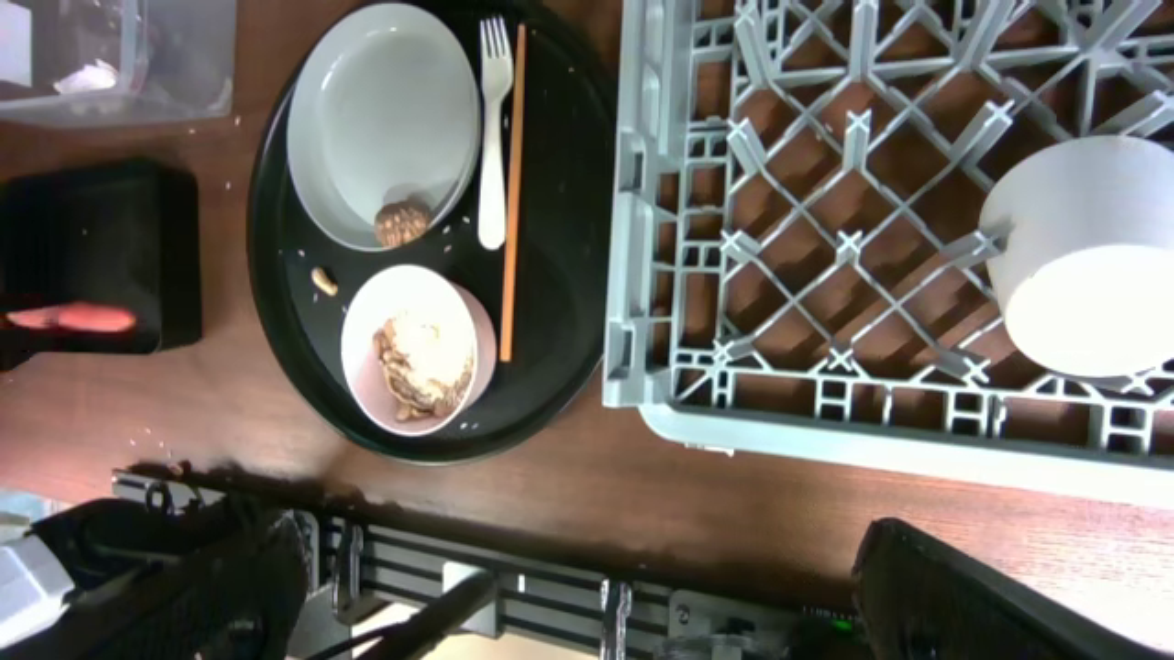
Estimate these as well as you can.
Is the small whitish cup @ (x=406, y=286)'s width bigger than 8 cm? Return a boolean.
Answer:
True
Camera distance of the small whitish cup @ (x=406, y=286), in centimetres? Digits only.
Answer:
44.0
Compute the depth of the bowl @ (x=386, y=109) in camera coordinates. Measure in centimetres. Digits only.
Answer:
47.7
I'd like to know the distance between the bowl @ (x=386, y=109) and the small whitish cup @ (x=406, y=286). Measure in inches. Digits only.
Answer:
6.0
